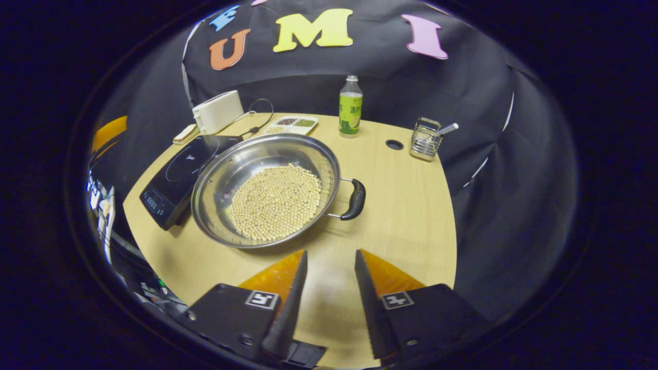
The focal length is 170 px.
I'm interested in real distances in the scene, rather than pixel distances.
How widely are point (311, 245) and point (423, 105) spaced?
71.7 cm

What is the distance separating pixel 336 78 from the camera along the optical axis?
1.782 feet

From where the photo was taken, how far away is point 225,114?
54.6 cm

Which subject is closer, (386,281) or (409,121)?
(386,281)

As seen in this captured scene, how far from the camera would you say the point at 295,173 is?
0.341 meters

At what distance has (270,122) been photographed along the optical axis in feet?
1.905

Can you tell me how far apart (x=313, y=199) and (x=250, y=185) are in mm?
148

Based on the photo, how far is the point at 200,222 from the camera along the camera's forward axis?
20.0 centimetres

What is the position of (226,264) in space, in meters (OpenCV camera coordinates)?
(-0.179, 0.148, 0.216)

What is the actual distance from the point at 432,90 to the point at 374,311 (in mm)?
770

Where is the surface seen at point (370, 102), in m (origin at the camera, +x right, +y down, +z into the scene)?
(0.173, -0.419, 0.598)

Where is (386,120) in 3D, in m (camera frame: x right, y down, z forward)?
(0.251, -0.346, 0.643)

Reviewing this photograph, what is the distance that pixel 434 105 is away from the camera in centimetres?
50.8

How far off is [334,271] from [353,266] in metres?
0.030

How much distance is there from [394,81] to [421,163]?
0.422 meters

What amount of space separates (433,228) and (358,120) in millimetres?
374

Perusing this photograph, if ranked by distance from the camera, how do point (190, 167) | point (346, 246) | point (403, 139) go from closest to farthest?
point (346, 246)
point (190, 167)
point (403, 139)

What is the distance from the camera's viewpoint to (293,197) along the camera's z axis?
30.7 centimetres

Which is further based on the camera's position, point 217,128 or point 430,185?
point 217,128

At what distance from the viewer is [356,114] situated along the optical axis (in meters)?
0.416

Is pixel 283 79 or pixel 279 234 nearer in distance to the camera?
pixel 279 234

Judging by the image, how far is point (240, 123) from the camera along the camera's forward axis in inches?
23.64

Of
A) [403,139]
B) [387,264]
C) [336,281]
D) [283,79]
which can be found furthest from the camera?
[283,79]
